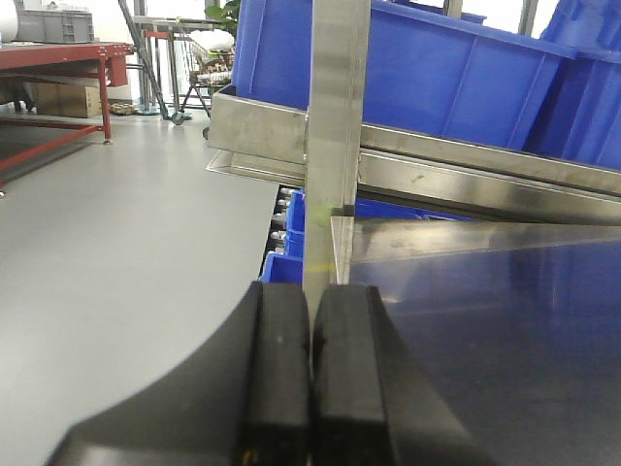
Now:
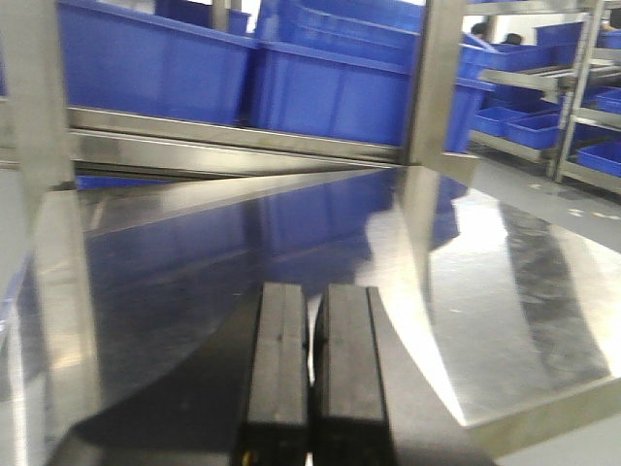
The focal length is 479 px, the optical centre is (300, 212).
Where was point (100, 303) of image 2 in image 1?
hidden
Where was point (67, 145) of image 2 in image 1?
[355, 165]
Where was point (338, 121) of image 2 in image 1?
out of view
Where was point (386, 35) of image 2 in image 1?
out of view
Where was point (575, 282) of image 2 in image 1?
out of view
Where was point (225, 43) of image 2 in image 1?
[535, 51]
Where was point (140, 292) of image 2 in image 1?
[484, 393]
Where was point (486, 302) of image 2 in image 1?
out of view
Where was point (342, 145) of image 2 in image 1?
out of view
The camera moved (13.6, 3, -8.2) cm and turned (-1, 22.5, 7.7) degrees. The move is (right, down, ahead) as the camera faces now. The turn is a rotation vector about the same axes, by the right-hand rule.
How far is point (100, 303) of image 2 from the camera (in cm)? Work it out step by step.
In image 1: hidden, so can't triangulate
Depth by eye ≈ 38.2 cm
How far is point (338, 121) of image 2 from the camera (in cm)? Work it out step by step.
In image 1: out of view, so can't triangulate
Depth by eye ≈ 86.0 cm
